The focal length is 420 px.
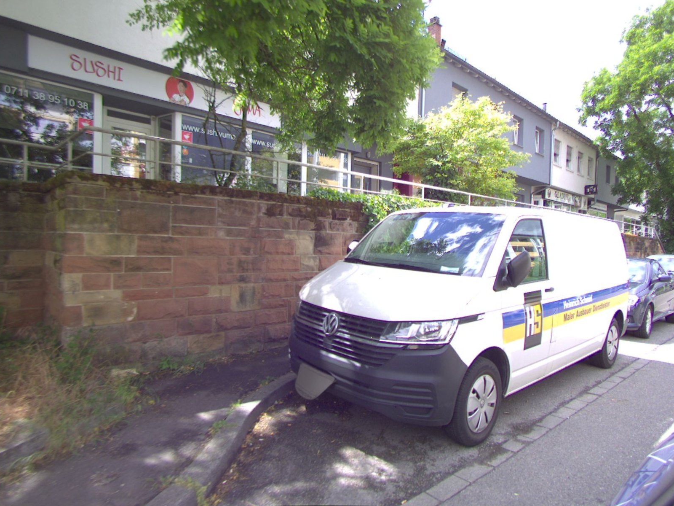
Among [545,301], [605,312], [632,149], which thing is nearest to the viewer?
[545,301]

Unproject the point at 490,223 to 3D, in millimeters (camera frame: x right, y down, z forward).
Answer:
(1376, -252, 3793)

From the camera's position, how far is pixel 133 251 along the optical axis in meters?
4.06

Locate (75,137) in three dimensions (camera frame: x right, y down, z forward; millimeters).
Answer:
(-2714, -1148, 4251)

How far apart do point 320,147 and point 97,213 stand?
2.30 meters

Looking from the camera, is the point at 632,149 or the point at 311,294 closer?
the point at 311,294

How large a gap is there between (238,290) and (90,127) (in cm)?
219

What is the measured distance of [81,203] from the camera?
12.2 feet

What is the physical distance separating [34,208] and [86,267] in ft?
4.90

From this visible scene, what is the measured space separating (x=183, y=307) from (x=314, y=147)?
86.2 inches

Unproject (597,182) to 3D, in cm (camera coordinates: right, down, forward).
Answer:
(1548, -405, 2531)

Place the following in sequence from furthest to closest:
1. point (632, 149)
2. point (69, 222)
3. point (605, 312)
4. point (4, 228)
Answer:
point (632, 149)
point (605, 312)
point (4, 228)
point (69, 222)

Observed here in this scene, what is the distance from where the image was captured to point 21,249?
4553mm

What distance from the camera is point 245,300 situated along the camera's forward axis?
4899mm

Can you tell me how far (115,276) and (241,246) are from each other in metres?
1.38

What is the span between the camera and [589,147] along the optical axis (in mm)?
25712

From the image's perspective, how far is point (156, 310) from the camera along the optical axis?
4190 millimetres

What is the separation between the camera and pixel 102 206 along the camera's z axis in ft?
12.7

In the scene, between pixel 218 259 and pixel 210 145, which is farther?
pixel 210 145

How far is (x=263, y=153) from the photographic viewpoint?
5.45 metres

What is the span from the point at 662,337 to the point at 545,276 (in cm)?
523

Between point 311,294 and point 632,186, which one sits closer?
point 311,294

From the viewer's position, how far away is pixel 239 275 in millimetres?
4843
